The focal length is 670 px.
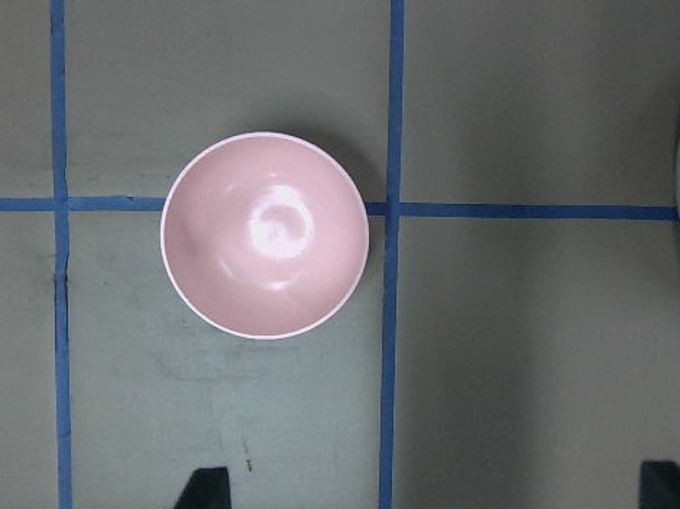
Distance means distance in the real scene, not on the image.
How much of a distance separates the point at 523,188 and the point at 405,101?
0.346ft

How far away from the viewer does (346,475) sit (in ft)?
1.668

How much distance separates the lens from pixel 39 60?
486 mm

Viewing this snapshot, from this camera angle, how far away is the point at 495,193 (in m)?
0.479

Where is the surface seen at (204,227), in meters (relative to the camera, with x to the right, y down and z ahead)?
(-0.095, -0.019, 0.477)

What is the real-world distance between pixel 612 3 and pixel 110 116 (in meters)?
0.367

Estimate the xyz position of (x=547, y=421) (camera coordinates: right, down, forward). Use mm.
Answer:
(155, 125, 496)

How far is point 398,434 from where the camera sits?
1.650ft

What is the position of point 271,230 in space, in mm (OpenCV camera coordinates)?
(-49, -17, 484)

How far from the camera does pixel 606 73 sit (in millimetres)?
465

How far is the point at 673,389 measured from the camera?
488mm

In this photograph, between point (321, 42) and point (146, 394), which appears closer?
point (321, 42)

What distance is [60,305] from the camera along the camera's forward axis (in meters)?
0.505

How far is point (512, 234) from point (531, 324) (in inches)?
2.68

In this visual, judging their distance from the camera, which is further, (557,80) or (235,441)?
(235,441)

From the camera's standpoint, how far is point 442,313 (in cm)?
49.1

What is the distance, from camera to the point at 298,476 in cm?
51.1

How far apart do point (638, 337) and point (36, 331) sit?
44.4cm

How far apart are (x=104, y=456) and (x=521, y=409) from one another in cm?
31.4

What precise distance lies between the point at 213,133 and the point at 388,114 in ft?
0.415

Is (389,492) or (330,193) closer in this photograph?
(330,193)
